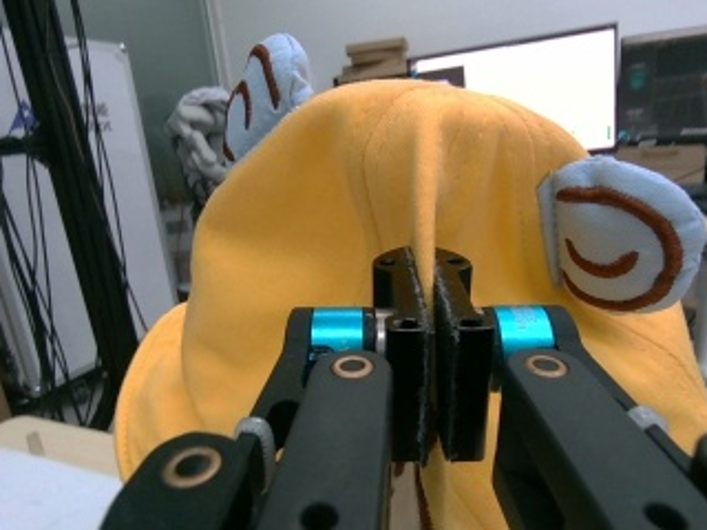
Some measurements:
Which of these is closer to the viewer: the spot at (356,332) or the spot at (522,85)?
spot at (356,332)

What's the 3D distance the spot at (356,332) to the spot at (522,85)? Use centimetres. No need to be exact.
153

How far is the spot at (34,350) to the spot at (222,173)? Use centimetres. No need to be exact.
128

